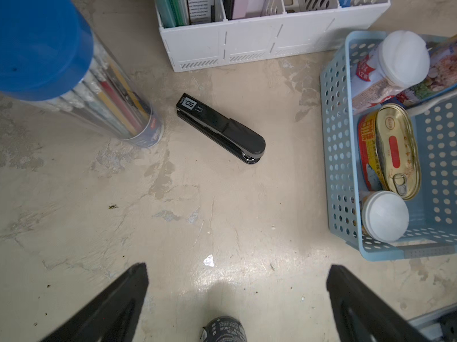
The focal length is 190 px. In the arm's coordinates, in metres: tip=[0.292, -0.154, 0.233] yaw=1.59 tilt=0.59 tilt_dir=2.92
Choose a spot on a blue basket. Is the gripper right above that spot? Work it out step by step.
Blue basket: at (334, 148)
Going straight down, the gripper lands at: (219, 214)
Offset right in the image ≈ 0.179 m
Offset up in the image ≈ 0.097 m
Image right, in the arm's axes = (cos(yaw), sin(yaw)) = (cos(1.59), sin(1.59)) = (-0.019, 1.000)
Image up, in the arm's axes = (-sin(yaw), cos(yaw)) = (-1.000, -0.019)
Move = offset right × image right + offset up × image up = 0.179 × (-0.019, 1.000) + 0.097 × (-1.000, -0.019) = (-0.100, 0.177) m
Goal = tip + move = (0.292, -0.154) + (-0.100, 0.177) = (0.192, 0.023) m
Length of the move = √((-0.100)² + 0.177²) = 0.203 m
Lined up (within 0.02 m)? 0.203 ≥ 0.02, so no
